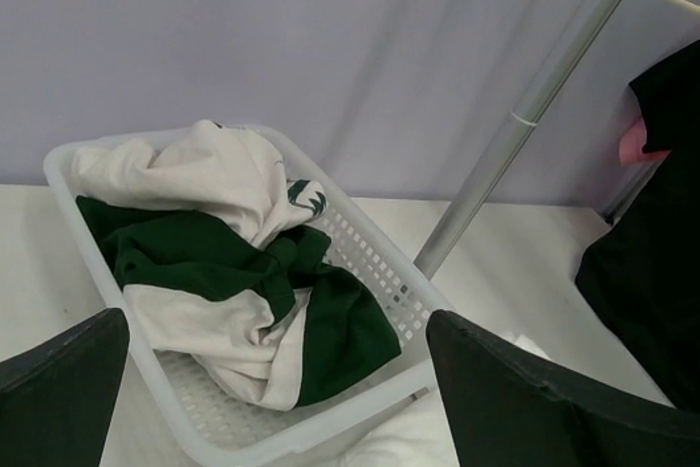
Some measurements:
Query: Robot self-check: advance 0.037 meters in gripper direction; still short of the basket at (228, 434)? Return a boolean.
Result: true
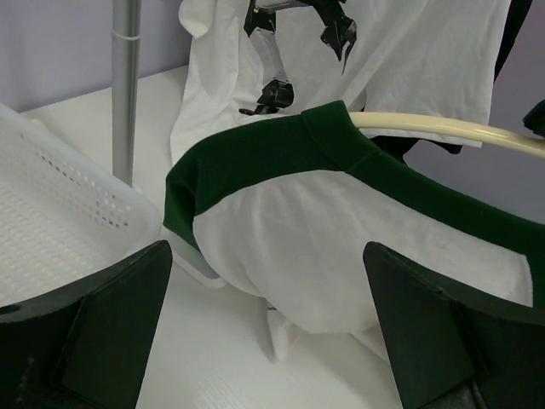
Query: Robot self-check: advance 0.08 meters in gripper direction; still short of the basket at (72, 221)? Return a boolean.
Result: true
